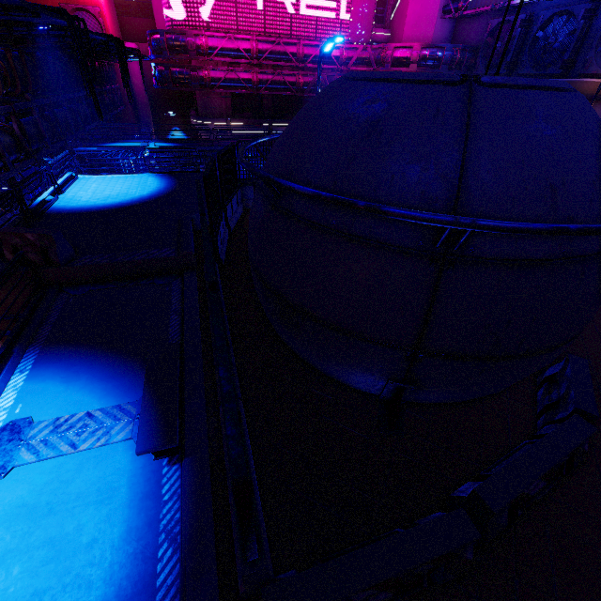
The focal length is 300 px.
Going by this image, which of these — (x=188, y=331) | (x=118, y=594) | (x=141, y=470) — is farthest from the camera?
(x=188, y=331)

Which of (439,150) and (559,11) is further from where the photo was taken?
(559,11)

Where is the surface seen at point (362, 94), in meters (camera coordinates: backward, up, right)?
(-4.58, 3.14, 0.95)

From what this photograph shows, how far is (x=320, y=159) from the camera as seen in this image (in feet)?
15.1

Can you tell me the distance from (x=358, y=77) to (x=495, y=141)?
8.22ft

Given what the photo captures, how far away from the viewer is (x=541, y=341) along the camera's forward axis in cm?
454

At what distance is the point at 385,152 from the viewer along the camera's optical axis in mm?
4102

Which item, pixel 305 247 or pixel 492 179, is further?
pixel 305 247

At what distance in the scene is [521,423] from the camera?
5.59 meters

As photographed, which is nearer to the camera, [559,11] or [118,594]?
[118,594]

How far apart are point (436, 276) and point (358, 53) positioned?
40179 millimetres

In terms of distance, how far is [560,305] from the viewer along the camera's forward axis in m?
4.24

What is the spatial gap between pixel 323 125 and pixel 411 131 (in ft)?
4.75

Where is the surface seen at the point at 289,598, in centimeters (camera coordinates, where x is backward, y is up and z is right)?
(-294, -292, -11)

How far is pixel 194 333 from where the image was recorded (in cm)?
709

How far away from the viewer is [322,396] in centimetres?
588

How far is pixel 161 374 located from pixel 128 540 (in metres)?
2.37

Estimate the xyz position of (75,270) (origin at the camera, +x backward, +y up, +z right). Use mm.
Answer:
(-8414, 828, -6297)

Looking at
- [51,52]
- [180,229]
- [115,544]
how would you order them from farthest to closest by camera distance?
[51,52]
[180,229]
[115,544]

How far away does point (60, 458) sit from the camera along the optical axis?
15.9 ft

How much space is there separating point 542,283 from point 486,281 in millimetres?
775

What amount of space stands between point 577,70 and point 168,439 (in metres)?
35.6

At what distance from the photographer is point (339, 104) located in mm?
4758
